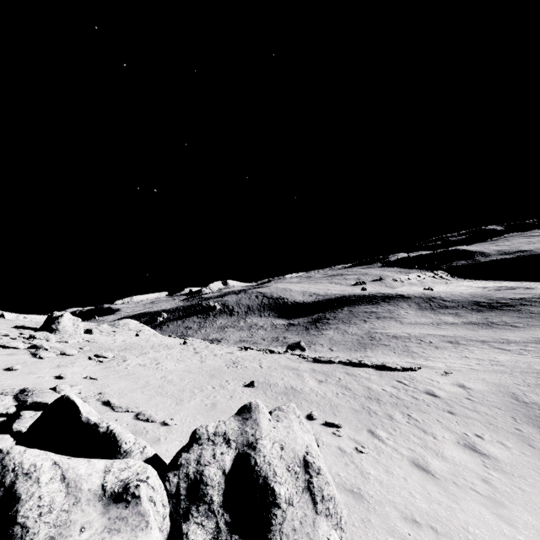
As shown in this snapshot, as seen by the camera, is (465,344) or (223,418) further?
(465,344)

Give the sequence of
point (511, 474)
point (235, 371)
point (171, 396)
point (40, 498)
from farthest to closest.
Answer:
1. point (235, 371)
2. point (171, 396)
3. point (511, 474)
4. point (40, 498)

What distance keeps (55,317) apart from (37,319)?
13.8m

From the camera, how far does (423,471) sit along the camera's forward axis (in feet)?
29.3

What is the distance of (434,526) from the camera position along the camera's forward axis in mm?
6578

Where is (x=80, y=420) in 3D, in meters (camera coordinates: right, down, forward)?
(-3.62, 2.88, 5.16)

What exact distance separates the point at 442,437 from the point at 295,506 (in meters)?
9.81

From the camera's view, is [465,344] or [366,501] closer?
[366,501]

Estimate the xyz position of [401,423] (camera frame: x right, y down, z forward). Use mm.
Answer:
(6017, 7062, 12383)

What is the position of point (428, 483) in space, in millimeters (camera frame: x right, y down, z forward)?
(4843, 6548, 8266)

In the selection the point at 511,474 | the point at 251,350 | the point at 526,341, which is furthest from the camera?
the point at 526,341

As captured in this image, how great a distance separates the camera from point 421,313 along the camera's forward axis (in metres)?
65.1

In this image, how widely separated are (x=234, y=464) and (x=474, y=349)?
39.3 metres

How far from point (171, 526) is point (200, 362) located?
1758 cm

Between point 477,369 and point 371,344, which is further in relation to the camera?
point 371,344

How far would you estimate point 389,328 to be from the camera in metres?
53.5

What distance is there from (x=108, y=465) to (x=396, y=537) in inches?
253

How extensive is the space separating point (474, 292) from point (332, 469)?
89821mm

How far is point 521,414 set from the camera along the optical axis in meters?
13.5

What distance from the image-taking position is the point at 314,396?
14922 millimetres

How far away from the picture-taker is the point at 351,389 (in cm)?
1634

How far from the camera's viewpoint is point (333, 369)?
68.4ft

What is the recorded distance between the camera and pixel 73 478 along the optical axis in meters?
3.74
